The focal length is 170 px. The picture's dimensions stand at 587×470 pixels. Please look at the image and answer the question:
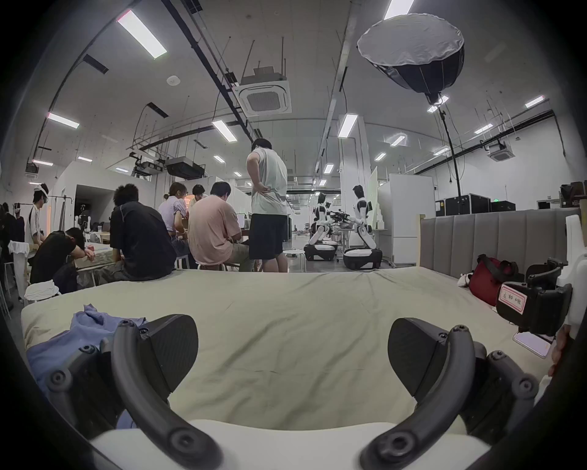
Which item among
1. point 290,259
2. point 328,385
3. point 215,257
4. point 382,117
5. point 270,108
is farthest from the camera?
point 382,117

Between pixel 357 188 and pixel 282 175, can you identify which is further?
pixel 357 188

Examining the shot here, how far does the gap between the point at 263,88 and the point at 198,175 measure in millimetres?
5385

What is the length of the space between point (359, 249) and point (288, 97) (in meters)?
3.18

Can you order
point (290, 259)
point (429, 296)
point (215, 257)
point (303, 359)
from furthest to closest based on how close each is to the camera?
point (290, 259), point (215, 257), point (429, 296), point (303, 359)

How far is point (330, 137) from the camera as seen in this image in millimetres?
6151

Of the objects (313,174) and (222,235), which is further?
(313,174)

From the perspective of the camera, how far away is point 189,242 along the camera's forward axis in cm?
142.3

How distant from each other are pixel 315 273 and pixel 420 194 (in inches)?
117.96

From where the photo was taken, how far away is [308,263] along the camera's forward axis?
3.69 m

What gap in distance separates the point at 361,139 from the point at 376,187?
3291 millimetres

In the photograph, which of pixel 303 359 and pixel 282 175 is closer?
pixel 303 359

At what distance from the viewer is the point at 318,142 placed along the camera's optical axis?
21.680 feet

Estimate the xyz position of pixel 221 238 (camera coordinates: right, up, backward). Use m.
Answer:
(-0.648, -0.024, -1.473)

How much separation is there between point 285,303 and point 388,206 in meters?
3.29

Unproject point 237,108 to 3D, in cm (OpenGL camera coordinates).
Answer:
(-135.6, 306.5, -333.5)

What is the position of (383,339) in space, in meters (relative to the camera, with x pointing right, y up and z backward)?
(0.226, -0.263, -0.352)

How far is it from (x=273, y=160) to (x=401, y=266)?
2.83m

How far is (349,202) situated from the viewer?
5.63 meters

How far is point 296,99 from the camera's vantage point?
14.280ft

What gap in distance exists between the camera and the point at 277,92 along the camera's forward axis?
2.47 m

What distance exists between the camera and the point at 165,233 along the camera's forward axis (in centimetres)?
90.5

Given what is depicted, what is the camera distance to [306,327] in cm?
44.4
